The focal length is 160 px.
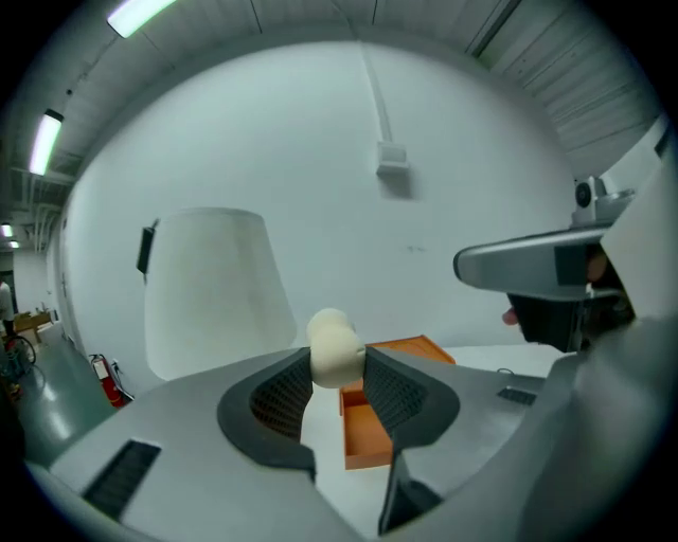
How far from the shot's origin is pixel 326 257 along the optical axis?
41.7 cm

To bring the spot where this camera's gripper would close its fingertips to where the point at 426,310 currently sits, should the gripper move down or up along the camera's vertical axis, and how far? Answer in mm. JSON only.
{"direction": "down", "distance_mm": 69}

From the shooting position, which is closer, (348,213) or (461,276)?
(461,276)

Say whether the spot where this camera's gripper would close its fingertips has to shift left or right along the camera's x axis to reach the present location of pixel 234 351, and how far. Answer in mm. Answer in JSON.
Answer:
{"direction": "left", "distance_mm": 102}

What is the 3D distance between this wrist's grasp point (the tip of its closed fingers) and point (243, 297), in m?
0.105

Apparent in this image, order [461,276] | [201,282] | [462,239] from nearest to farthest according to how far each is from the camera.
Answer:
1. [461,276]
2. [201,282]
3. [462,239]

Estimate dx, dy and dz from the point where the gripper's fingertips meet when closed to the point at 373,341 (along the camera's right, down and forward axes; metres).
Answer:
(0.094, 0.155, 0.332)

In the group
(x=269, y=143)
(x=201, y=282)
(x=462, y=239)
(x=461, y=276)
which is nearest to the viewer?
(x=461, y=276)

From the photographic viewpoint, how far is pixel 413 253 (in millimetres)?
428

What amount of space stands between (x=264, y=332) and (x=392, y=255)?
0.372 m

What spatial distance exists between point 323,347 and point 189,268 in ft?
0.445

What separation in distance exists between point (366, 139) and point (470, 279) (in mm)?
502

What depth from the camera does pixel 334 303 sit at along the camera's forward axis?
0.427m

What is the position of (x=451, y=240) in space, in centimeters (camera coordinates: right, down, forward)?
(35.0, -9.3, 43.1)

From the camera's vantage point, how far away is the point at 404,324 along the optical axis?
1.456ft

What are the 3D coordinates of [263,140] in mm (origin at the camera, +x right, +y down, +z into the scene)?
(-229, -399, 380)

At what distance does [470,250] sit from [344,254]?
0.341 m

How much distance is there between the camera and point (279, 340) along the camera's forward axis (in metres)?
0.160

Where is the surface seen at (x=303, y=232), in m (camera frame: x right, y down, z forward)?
(-0.092, -0.101, 0.409)

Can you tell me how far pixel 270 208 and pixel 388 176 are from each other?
340mm

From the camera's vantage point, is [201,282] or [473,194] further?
[473,194]

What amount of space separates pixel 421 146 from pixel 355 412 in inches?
28.58

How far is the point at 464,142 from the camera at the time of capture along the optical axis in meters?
0.403

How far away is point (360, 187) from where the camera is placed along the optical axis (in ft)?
1.330

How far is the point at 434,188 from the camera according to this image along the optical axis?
1.360ft

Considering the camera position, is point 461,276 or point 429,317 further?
point 429,317

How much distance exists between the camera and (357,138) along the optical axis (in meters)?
0.392
